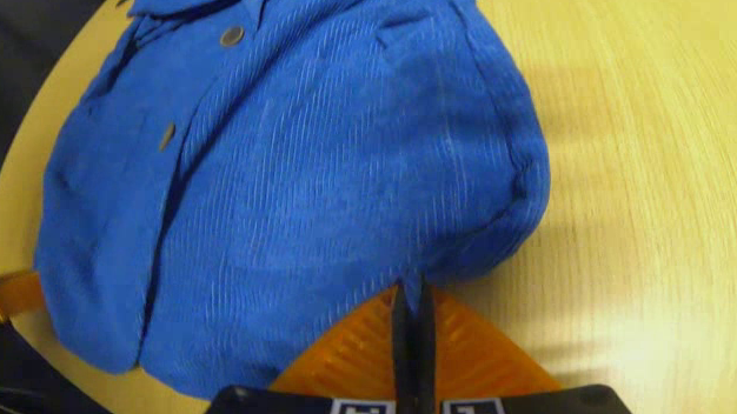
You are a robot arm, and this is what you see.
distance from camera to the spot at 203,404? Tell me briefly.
About 7.0 in from the camera.
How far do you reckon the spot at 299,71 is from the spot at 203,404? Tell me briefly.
Best guess: 9.7 in.
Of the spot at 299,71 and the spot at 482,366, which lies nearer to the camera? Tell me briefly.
Looks like the spot at 482,366.
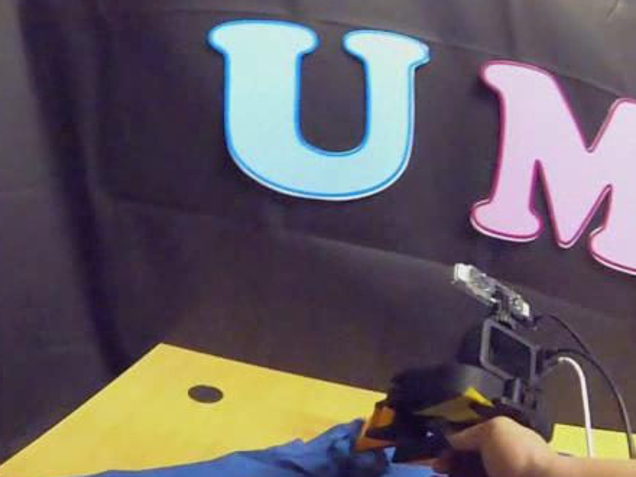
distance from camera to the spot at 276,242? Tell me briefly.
About 29.0 in from the camera.
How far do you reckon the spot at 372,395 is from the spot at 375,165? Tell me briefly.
Best guess: 16.6 in.
